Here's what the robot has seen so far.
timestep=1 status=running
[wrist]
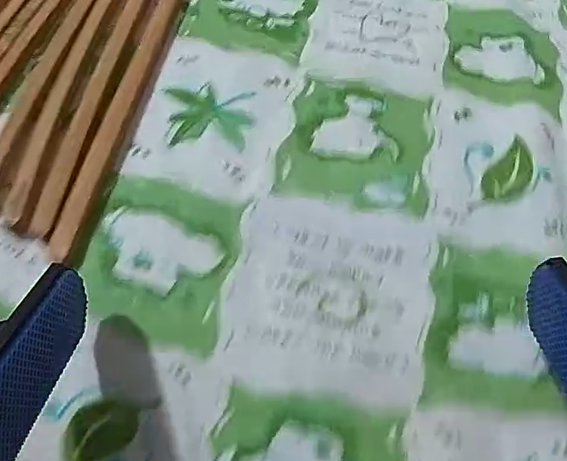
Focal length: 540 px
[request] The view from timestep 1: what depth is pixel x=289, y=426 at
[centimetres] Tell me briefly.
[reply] Depth: 12.0 cm.
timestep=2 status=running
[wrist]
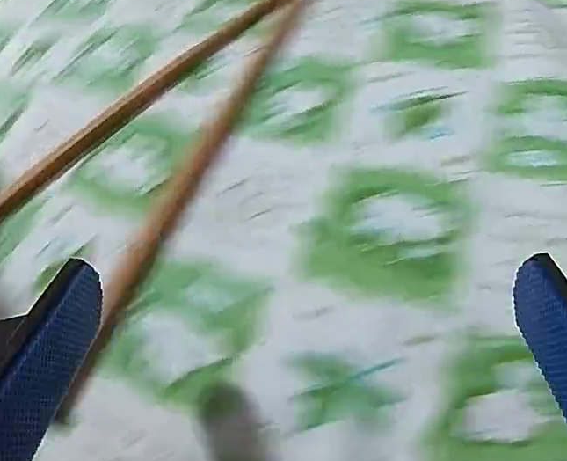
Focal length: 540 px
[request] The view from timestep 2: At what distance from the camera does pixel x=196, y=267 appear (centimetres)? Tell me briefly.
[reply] Looks like 16.5 cm.
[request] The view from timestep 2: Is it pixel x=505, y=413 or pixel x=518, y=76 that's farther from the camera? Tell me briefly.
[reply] Looks like pixel x=518, y=76.
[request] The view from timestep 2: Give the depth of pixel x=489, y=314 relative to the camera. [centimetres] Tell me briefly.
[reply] 13.8 cm from the camera.
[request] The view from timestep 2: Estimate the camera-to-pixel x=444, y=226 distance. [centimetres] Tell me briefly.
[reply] The camera is 15.6 cm from pixel x=444, y=226.
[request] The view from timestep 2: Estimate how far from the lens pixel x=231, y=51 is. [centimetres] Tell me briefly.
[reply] Roughly 21.7 cm from the viewpoint.
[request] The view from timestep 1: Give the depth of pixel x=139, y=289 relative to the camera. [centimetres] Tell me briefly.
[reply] Maybe 13.4 cm.
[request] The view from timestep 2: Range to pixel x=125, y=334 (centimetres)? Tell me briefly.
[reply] Maybe 15.6 cm.
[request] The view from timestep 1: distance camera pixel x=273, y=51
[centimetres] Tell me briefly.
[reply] Somewhere near 17.1 cm.
